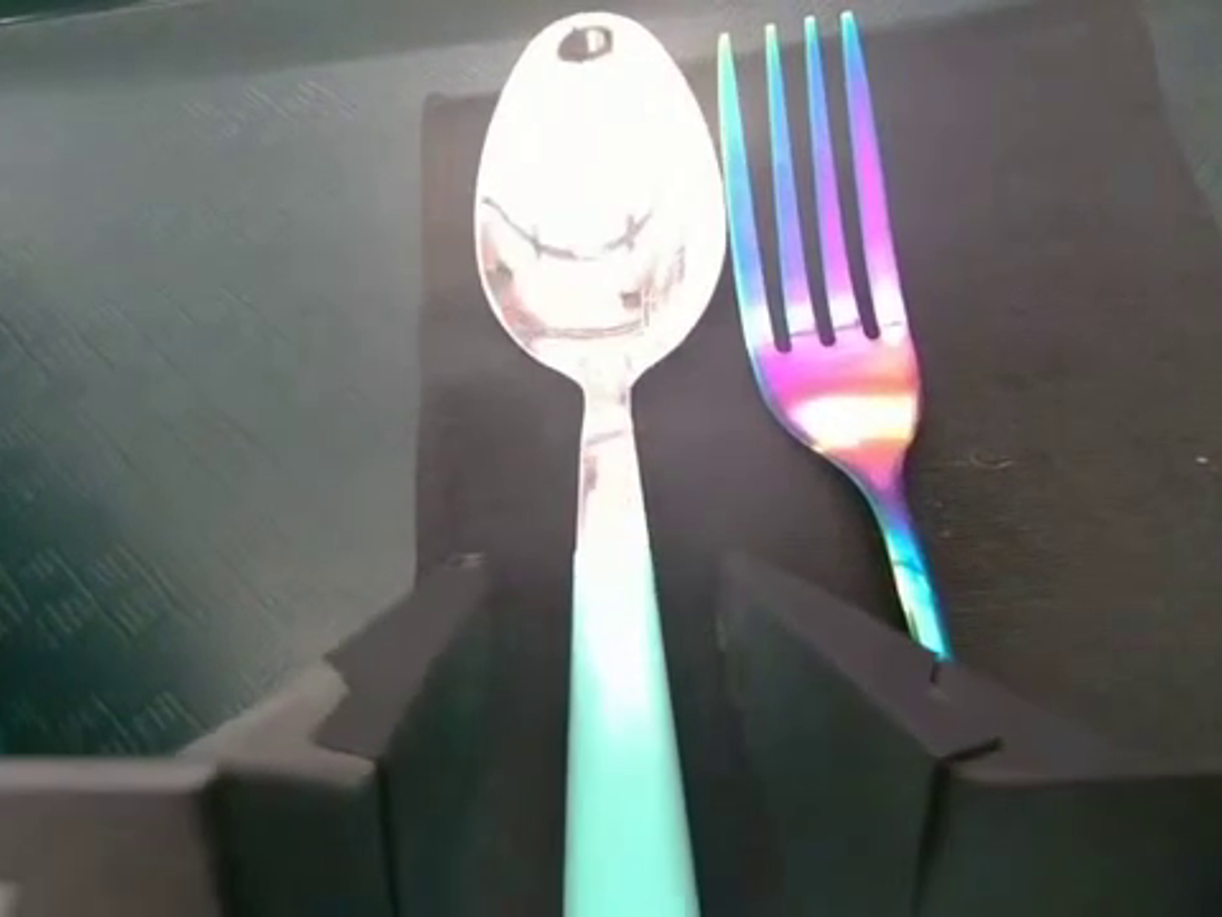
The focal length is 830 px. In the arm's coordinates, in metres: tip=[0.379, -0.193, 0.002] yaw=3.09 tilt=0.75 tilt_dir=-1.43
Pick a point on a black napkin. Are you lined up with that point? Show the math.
Black napkin: at (1075, 459)
Going straight down, the gripper lands at: (622, 601)
Error right in the picture ≈ 0.059 m
Error up in the picture ≈ 0.016 m
Picture right, in the arm's axes = (cos(yaw), sin(yaw)) = (cos(3.09), sin(3.09)) = (-0.999, 0.052)
Picture up, in the arm's axes = (-sin(yaw), cos(yaw)) = (-0.052, -0.999)
Move = error right × picture right + error up × picture up = 0.059 × (-0.999, 0.052) + 0.016 × (-0.052, -0.999) = (-0.060, -0.013) m
New position = tip + move = (0.379, -0.193) + (-0.060, -0.013) = (0.319, -0.206) m
Length of the move = √((-0.060)² + (-0.013)²) = 0.061 m
Lined up (within 0.02 m)? 0.061 ≥ 0.02, so no
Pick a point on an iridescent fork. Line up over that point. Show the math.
Iridescent fork: at (849, 398)
Going straight down, the gripper lands at: (622, 601)
Error right in the picture ≈ 0.033 m
Error up in the picture ≈ 0.029 m
Picture right, in the arm's axes = (cos(yaw), sin(yaw)) = (cos(3.09), sin(3.09)) = (-0.999, 0.052)
Picture up, in the arm's axes = (-sin(yaw), cos(yaw)) = (-0.052, -0.999)
Move = error right × picture right + error up × picture up = 0.033 × (-0.999, 0.052) + 0.029 × (-0.052, -0.999) = (-0.034, -0.027) m
New position = tip + move = (0.379, -0.193) + (-0.034, -0.027) = (0.345, -0.220) m
Length of the move = √((-0.034)² + (-0.027)²) = 0.043 m
Already lined up (within 0.02 m)? 0.043 ≥ 0.02, so no
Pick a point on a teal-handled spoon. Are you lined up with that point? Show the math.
Teal-handled spoon: at (596, 207)
Going straight down, the gripper lands at: (622, 601)
Error right in the picture ≈ -0.002 m
Error up in the picture ≈ 0.062 m
Picture right, in the arm's axes = (cos(yaw), sin(yaw)) = (cos(3.09), sin(3.09)) = (-0.999, 0.052)
Picture up, in the arm's axes = (-sin(yaw), cos(yaw)) = (-0.052, -0.999)
Move = error right × picture right + error up × picture up = -0.002 × (-0.999, 0.052) + 0.062 × (-0.052, -0.999) = (-0.001, -0.062) m
New position = tip + move = (0.379, -0.193) + (-0.001, -0.062) = (0.378, -0.255) m
Length of the move = √((-0.001)² + (-0.062)²) = 0.062 m
Lined up (within 0.02 m)? 0.062 ≥ 0.02, so no
